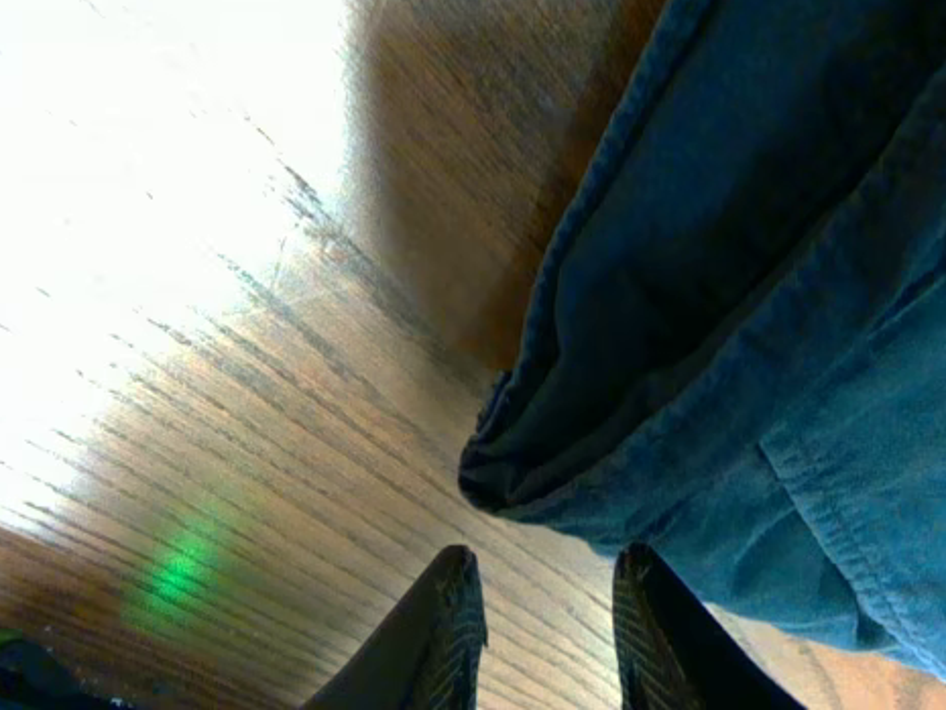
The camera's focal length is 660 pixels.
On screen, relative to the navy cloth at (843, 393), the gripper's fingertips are lower.
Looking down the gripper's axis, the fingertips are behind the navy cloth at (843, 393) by 2.3 cm.
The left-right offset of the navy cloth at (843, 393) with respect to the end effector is 4.9 cm to the right.
